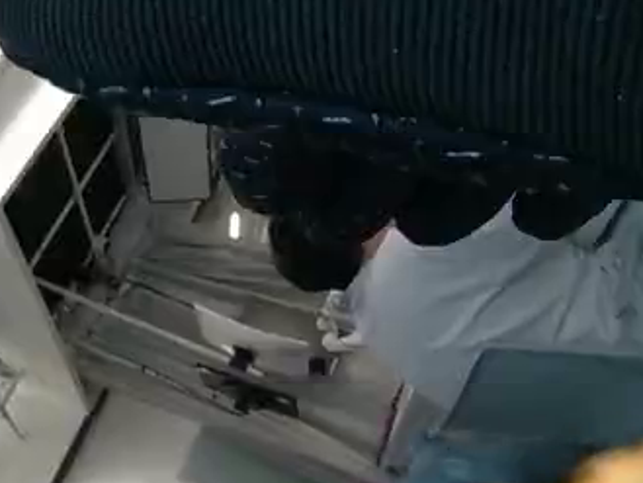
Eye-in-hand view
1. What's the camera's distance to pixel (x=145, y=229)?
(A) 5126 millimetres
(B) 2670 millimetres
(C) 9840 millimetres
(A) 5126 millimetres
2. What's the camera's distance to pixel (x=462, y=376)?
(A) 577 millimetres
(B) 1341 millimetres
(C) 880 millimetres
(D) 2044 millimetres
(B) 1341 millimetres
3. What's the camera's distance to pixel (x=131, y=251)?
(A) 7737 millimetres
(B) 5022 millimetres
(B) 5022 millimetres
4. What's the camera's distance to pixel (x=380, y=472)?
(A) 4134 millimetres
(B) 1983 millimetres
(A) 4134 millimetres
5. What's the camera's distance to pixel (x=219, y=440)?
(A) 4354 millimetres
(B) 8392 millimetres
(A) 4354 millimetres
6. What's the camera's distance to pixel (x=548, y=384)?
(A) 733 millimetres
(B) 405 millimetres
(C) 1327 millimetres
(C) 1327 millimetres
